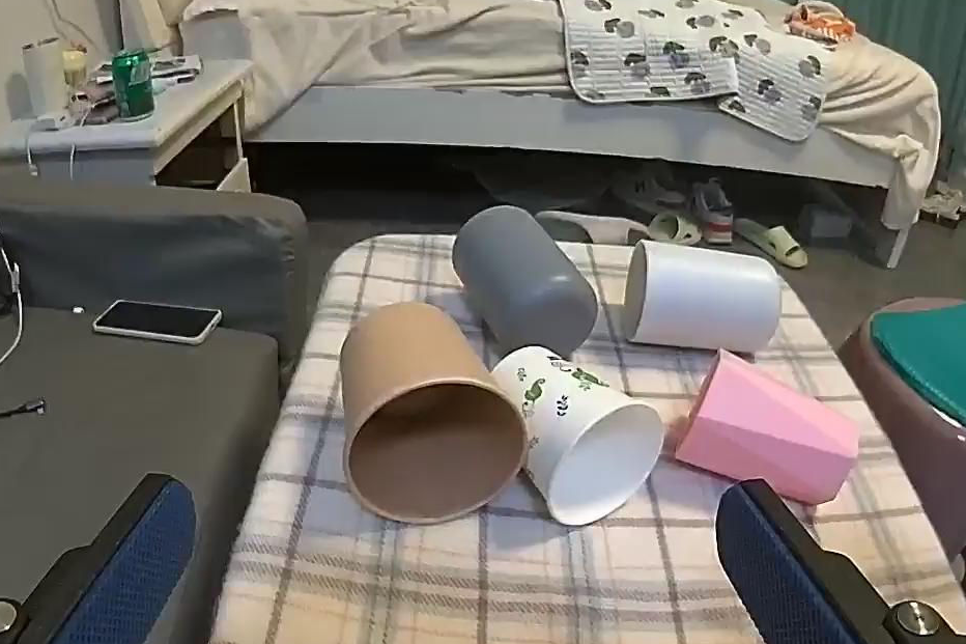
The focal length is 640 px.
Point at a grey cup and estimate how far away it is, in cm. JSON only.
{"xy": [522, 281], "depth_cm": 39.7}
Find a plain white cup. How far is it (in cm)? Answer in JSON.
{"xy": [706, 294], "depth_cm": 40.1}
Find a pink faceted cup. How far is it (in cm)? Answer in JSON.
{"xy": [767, 429], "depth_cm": 30.2}
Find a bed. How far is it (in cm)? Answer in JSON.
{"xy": [478, 48], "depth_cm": 135.4}
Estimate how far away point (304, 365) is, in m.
0.413
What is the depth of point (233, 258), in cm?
74.9
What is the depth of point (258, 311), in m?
0.775
